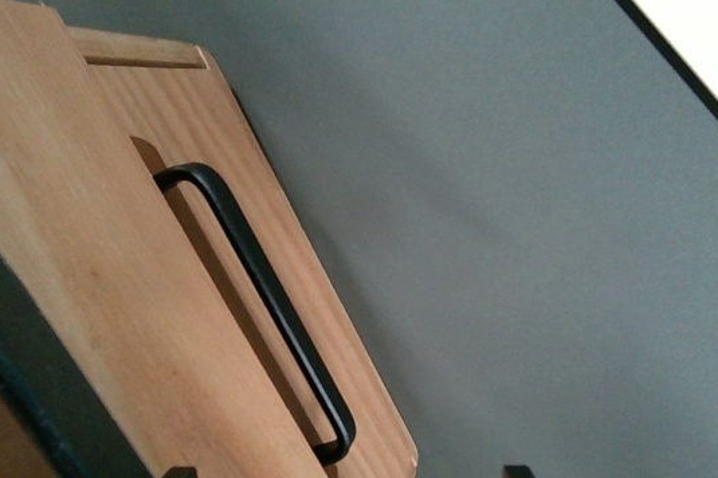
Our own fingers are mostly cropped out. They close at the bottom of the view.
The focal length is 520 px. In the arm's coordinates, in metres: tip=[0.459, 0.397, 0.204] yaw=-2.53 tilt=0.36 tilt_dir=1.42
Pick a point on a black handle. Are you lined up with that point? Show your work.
Black handle: pixel (199, 175)
Spot straight below the gripper: (445, 253)
Offset right in the image ≈ -0.099 m
Offset up in the image ≈ 0.072 m
Image right, in the arm's axes = (cos(yaw), sin(yaw)) = (cos(-2.53), sin(-2.53)) = (-0.819, -0.574)
Image up, in the arm's axes = (-sin(yaw), cos(yaw)) = (0.574, -0.819)
Move = offset right * image right + offset up * image up = -0.099 * (-0.819, -0.574) + 0.072 * (0.574, -0.819) = (0.122, -0.002) m
New position = tip + move = (0.459, 0.397) + (0.122, -0.002) = (0.581, 0.395) m
Distance to move = sqrt(0.122^2 + (-0.002)^2) = 0.122 m
Lined up (within 0.02 m)? 0.122 >= 0.02, so no
